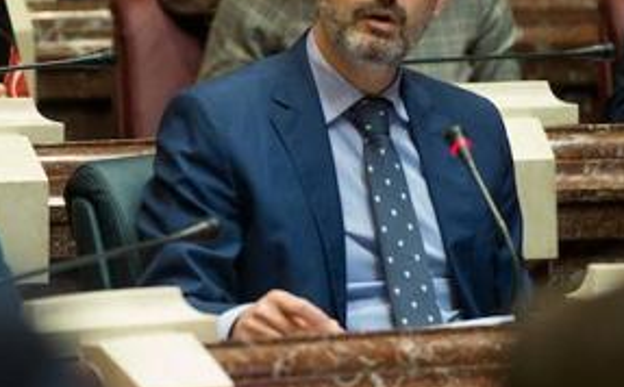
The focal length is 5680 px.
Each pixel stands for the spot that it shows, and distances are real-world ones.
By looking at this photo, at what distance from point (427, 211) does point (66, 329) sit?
1961mm

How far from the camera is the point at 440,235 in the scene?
6791 millimetres

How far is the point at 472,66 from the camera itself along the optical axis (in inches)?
356

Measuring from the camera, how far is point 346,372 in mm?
5033

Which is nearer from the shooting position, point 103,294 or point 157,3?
point 103,294

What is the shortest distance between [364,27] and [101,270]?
567 millimetres

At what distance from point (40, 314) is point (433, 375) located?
36 centimetres

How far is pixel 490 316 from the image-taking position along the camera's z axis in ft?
22.3

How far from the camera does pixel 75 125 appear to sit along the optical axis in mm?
9825

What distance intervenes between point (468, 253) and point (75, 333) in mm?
1906

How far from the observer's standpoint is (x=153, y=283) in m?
6.47

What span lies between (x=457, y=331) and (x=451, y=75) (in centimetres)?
366

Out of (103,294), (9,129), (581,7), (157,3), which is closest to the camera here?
(103,294)

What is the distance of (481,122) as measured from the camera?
698 cm

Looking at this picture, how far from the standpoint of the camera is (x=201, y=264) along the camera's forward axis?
6.49m

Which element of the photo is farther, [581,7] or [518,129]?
[581,7]

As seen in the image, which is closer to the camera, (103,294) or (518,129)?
(103,294)

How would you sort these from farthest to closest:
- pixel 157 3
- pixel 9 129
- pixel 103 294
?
pixel 157 3
pixel 9 129
pixel 103 294

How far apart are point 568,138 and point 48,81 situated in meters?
2.37

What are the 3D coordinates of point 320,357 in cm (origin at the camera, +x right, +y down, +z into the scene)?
(1, 15, 506)

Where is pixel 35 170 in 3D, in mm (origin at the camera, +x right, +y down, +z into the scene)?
(-298, -25, 6131)

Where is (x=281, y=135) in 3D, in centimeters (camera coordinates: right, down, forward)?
(-4, -7, 675)

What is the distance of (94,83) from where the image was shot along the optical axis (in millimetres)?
9794
